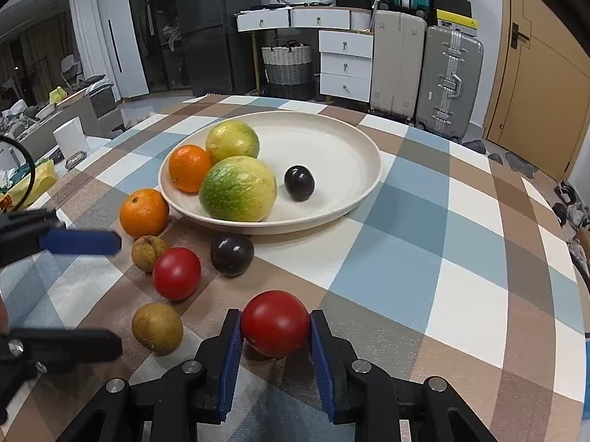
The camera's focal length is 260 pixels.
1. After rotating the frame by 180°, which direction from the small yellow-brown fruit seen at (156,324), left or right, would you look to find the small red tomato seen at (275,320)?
left
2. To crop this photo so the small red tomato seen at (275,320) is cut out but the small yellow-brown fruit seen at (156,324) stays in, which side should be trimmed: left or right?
right
